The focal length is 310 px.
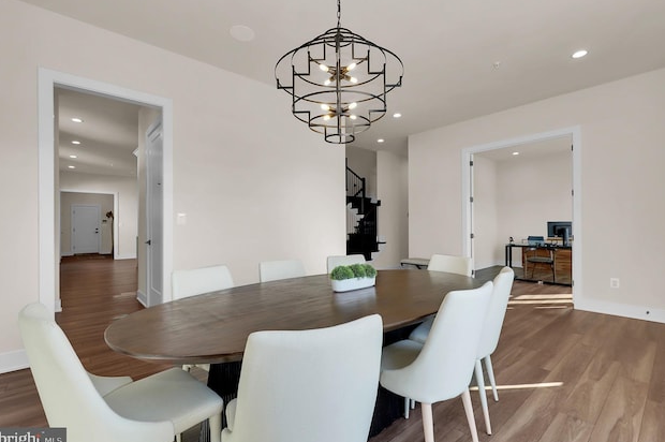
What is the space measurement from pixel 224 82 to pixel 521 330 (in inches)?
165

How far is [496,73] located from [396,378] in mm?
3634

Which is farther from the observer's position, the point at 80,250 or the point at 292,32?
the point at 80,250

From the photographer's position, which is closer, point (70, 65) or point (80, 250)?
point (70, 65)

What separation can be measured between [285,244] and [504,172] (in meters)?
6.59

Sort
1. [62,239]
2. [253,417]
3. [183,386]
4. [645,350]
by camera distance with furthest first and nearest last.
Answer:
[62,239] → [645,350] → [183,386] → [253,417]

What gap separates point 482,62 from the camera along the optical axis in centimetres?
337

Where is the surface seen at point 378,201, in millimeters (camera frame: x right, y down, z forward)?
(1091, -469, 7496)

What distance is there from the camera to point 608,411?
1865mm

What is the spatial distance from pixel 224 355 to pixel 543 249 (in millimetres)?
6920

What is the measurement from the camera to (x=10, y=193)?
244cm

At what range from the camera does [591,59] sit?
3.33 metres

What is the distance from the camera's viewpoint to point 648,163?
366 centimetres

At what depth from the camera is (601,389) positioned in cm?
211

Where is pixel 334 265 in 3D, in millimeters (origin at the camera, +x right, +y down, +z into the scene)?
(16, 410, 2880)

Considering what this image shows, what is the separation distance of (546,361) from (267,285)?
2.36 metres

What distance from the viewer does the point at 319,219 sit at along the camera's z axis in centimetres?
441

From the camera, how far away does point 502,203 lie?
806cm

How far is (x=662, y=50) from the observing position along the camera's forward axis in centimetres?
319

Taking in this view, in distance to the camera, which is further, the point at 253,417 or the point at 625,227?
the point at 625,227

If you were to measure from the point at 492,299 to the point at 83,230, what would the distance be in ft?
43.5

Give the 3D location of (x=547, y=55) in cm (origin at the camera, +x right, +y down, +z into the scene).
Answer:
(221, -170, 322)

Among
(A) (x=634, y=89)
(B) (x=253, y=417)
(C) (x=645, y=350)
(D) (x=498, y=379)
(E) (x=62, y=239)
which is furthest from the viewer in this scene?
(E) (x=62, y=239)
